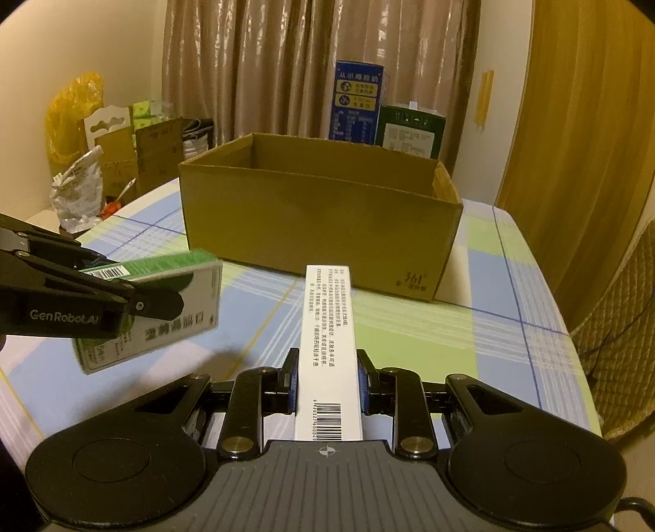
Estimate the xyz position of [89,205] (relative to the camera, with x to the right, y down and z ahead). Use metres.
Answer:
(-0.940, -0.305, 0.927)

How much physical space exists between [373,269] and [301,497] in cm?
31.3

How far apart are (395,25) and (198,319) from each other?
1.564 meters

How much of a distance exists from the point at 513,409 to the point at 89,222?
48.64 inches

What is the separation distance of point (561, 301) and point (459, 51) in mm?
1165

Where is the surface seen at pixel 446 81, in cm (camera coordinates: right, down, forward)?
(56.1, -92.4, 111.3)

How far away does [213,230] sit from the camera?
0.366 metres

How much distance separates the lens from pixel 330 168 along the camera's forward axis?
0.491 meters

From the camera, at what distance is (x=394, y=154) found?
0.453m

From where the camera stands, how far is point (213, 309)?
209 millimetres

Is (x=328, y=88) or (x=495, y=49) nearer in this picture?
(x=495, y=49)

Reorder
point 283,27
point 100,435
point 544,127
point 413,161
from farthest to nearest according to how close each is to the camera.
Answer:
point 283,27, point 544,127, point 413,161, point 100,435

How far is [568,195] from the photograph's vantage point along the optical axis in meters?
0.585

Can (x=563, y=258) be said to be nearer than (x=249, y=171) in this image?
No

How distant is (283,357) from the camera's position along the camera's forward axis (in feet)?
0.890

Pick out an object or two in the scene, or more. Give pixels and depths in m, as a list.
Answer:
- cardboard box (319, 221): 0.326 m
- green box (202, 292): 0.194 m
- long white box (327, 327): 0.132 m

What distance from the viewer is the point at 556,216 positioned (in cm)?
62.7

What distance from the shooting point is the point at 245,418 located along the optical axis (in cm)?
6.7
